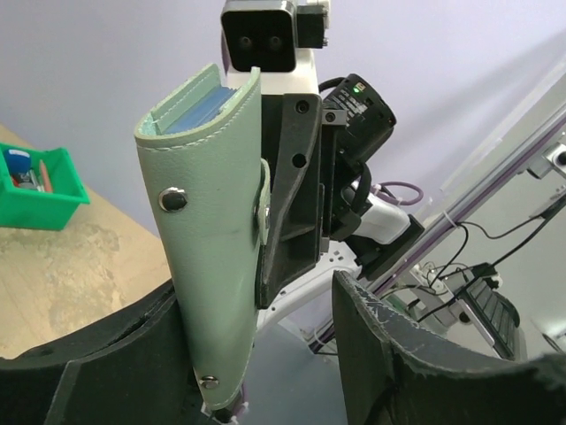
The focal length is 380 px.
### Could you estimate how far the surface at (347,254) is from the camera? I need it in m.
~0.584 m

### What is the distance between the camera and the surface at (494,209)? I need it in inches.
~82.4 in

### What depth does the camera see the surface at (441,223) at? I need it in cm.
~73.6 cm

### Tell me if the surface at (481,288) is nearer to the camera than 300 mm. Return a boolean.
false

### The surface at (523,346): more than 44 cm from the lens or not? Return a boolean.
true

